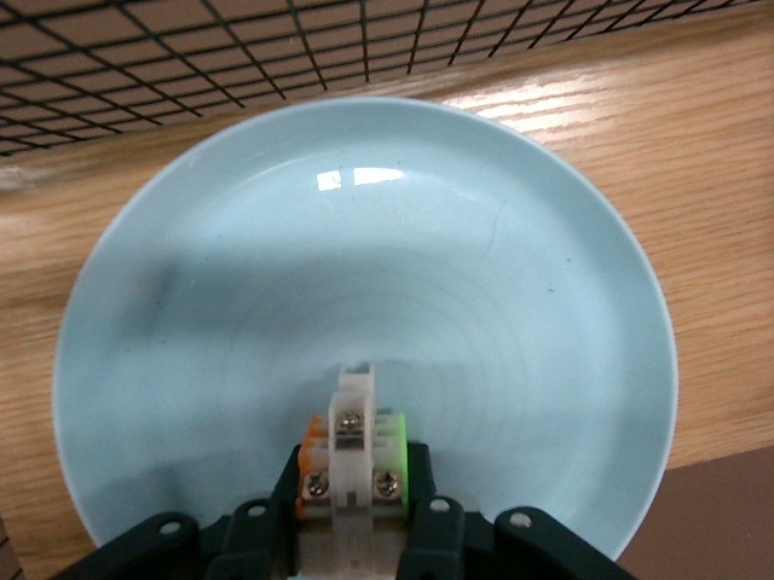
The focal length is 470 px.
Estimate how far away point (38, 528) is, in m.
0.16
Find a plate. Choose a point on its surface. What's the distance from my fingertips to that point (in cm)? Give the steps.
Where the fingertips would meet: at (361, 472), depth ≈ 16.4 cm
Plate: at (363, 278), depth ≈ 14.9 cm
Ahead = object depth - fingertip depth = 14.9 - 16.4 = -1.5 cm
Right of the fingertips ≈ 0.2 cm
Down from the fingertips ≈ -6.8 cm
Distance = √(ahead² + right² + down²) = √((-1.5)² + 0.2² + (-6.8)²) = 7.0 cm
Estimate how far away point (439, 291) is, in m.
0.15
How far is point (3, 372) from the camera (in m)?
0.15
